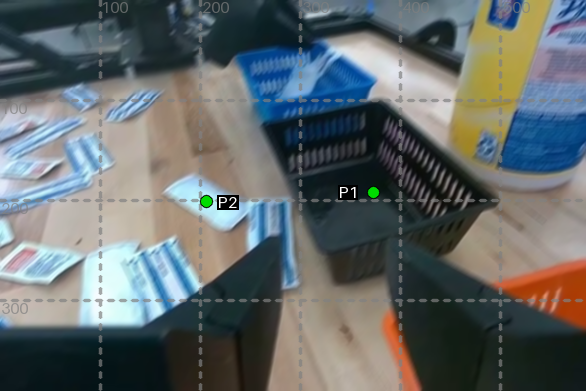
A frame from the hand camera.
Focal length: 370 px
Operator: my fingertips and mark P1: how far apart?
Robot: About 20.7 centimetres.
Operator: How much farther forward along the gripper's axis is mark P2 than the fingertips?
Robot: About 19.4 centimetres.
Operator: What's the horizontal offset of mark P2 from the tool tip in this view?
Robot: 9.1 centimetres to the left.
